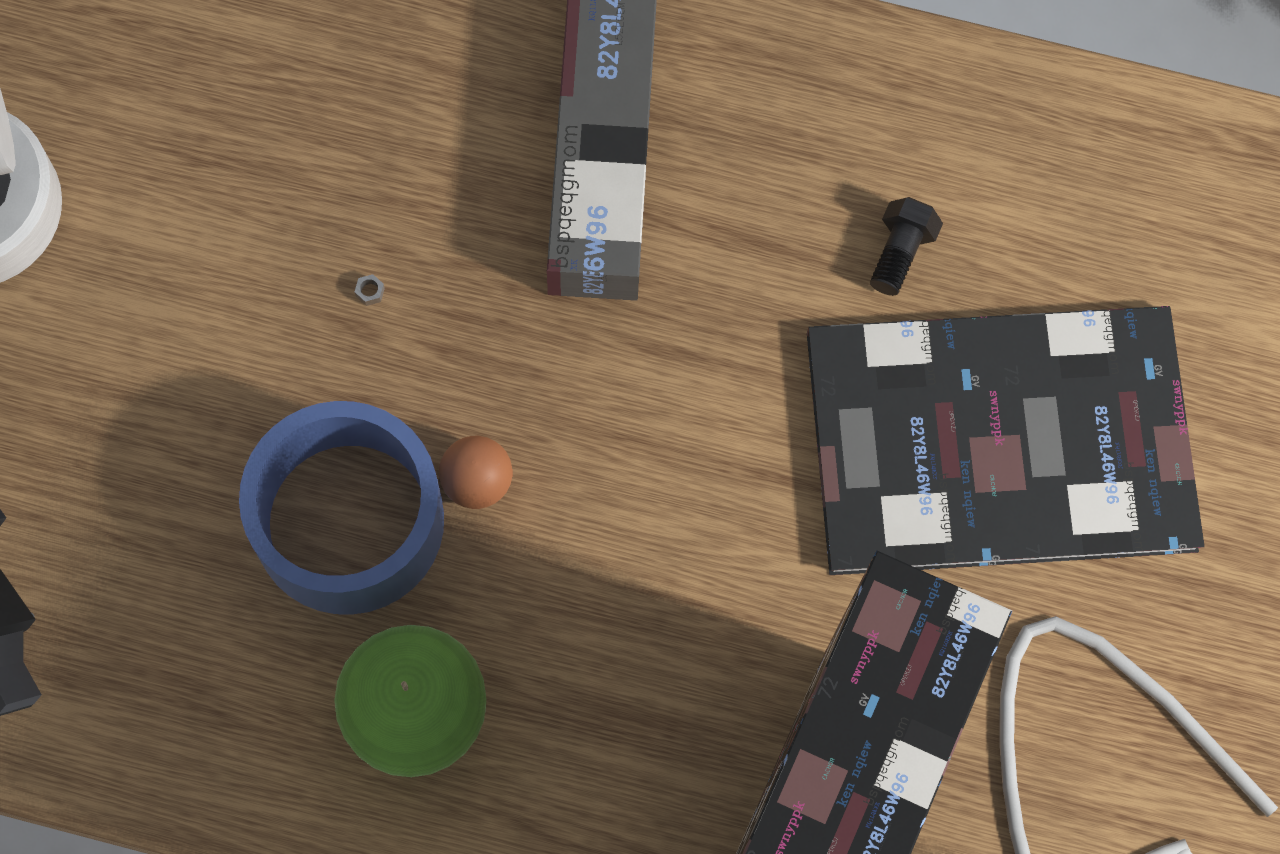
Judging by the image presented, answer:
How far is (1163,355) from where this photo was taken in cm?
113.3

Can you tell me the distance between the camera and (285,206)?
115.7cm

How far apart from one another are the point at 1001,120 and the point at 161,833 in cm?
54.5

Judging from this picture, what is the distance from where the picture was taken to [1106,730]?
3.576 feet

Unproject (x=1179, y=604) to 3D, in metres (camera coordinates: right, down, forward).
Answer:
(0.259, 0.085, 1.108)

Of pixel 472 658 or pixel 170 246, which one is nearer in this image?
pixel 472 658

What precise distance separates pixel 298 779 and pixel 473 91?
35.9cm

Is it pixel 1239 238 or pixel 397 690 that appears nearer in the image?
pixel 397 690

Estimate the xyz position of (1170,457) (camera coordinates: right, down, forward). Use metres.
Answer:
(0.257, 0.015, 1.118)

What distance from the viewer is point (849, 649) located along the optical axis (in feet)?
2.919

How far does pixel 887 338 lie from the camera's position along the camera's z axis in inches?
44.56

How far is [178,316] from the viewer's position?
3.738 feet

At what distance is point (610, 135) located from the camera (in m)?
1.134

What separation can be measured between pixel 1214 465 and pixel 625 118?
33.5 centimetres

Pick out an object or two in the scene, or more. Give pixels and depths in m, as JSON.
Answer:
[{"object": "nut", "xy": [365, 282], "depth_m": 1.143}]

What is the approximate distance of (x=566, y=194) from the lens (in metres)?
1.124

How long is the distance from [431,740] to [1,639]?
0.742 ft
